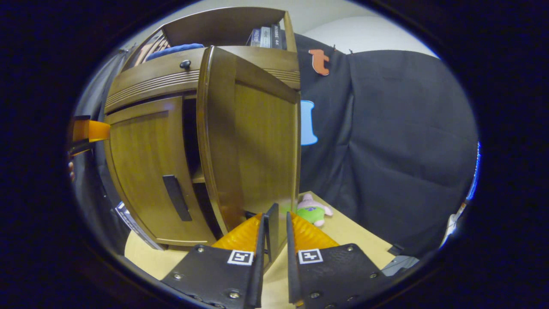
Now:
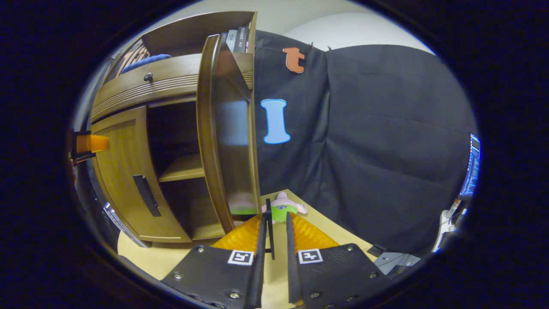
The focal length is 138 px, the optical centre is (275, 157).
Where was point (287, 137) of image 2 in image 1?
[315, 139]
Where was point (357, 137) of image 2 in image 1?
[380, 141]
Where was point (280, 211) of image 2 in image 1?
[310, 213]
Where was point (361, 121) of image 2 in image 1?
[384, 125]
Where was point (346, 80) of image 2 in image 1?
[369, 85]
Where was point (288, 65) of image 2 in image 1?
[314, 67]
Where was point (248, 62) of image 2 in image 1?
[293, 60]
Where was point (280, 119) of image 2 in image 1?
[309, 120]
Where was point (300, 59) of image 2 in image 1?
[325, 61]
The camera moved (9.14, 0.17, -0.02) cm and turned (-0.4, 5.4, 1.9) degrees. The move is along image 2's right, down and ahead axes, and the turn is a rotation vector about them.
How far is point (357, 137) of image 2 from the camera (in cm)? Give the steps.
In image 1: (380, 141)
Lens distortion: too large to triangulate
Depth by eye ≈ 86.2 cm
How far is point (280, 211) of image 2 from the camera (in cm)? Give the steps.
In image 1: (310, 213)
Lens distortion: too large to triangulate
Depth by eye ≈ 59.8 cm
